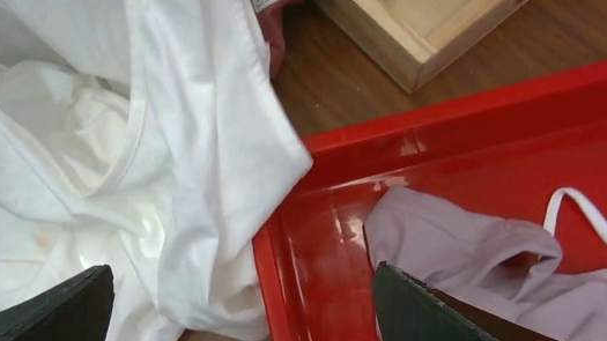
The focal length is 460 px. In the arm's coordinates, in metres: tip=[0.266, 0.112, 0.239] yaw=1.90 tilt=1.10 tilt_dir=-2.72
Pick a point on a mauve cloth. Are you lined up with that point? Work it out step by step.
Mauve cloth: at (469, 258)
Going straight down, the gripper lands at: (290, 296)
Error right in the image ~ 0.125 m
Error up in the image ~ 0.026 m
Image right, in the arm's axes = (cos(yaw), sin(yaw)) = (cos(1.90), sin(1.90)) = (-0.323, 0.946)
Image up, in the arm's axes = (-sin(yaw), cos(yaw)) = (-0.946, -0.323)
Move = error right * image right + error up * image up = 0.125 * (-0.323, 0.946) + 0.026 * (-0.946, -0.323) = (-0.065, 0.110) m
Target = tip + move = (0.266, 0.112) + (-0.065, 0.110) = (0.201, 0.222) m
Distance to move = sqrt((-0.065)**2 + 0.110**2) = 0.128 m
Lined up (within 0.02 m)? 0.128 >= 0.02, so no
